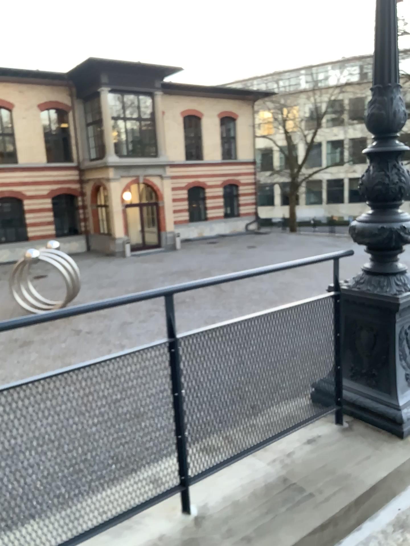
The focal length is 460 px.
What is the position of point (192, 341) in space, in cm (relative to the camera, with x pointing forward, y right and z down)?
(196, -5, 32)

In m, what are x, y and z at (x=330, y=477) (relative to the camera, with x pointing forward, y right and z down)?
(2.19, 0.60, 1.01)

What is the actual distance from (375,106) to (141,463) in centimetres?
213

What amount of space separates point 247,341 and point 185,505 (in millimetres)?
756

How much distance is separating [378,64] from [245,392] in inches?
73.0

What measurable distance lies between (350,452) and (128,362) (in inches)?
53.2

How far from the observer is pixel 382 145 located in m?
2.52

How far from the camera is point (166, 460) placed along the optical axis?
1.95m

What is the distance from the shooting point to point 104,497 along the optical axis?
1811 mm

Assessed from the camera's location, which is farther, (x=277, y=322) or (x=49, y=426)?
(x=277, y=322)

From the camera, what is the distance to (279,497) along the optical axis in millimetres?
2072

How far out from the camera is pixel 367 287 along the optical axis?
8.52ft

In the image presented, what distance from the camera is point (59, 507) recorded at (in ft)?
5.53

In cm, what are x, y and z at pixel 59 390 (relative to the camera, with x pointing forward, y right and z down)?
(162, -51, 43)

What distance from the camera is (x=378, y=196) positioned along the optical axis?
256 cm

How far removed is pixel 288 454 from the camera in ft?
7.81

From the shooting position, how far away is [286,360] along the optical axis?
234 centimetres

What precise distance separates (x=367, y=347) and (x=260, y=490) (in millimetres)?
1032

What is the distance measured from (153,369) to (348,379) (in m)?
1.39
